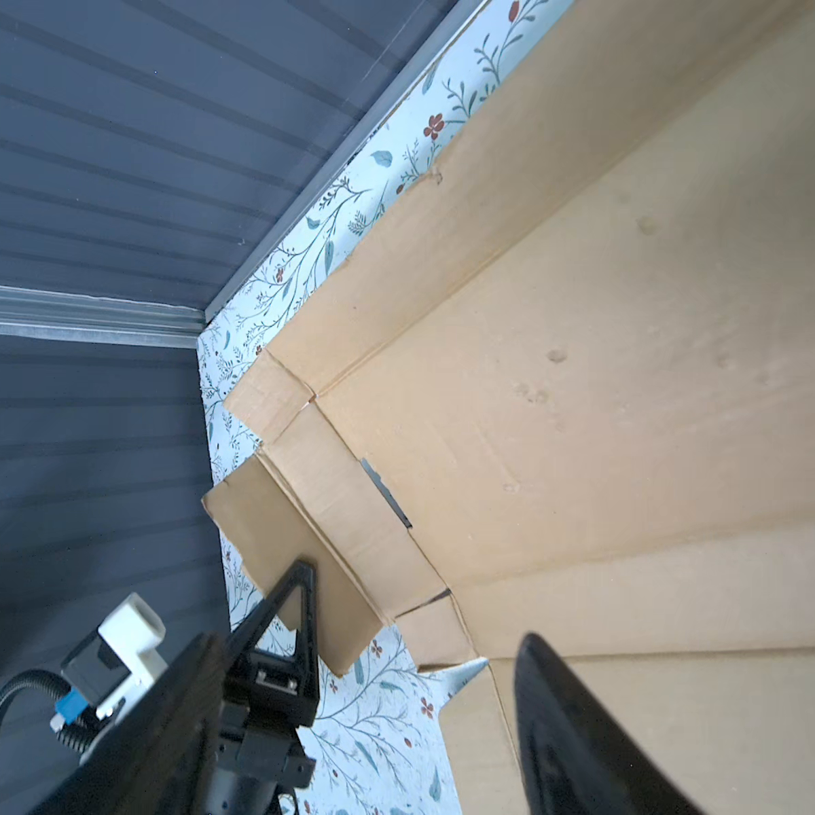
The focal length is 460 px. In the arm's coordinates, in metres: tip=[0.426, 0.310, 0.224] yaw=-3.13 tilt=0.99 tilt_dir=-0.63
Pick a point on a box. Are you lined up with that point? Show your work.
Box: at (620, 273)
Spot straight below the gripper: (683, 520)
Offset right in the picture ~ -0.010 m
Offset up in the picture ~ 0.110 m
Picture right, in the arm's axes = (cos(yaw), sin(yaw)) = (cos(-3.13), sin(-3.13)) = (-1.000, -0.012)
Picture up, in the arm's axes = (-sin(yaw), cos(yaw)) = (0.012, -1.000)
Move = offset right * picture right + offset up * picture up = -0.010 * (-1.000, -0.012) + 0.110 * (0.012, -1.000) = (0.011, -0.110) m
Goal = tip + move = (0.426, 0.310) + (0.011, -0.110) = (0.437, 0.200) m
Length of the move = sqrt(0.011**2 + (-0.110)**2) = 0.111 m
Lined up (within 0.02 m)? 0.111 >= 0.02, so no
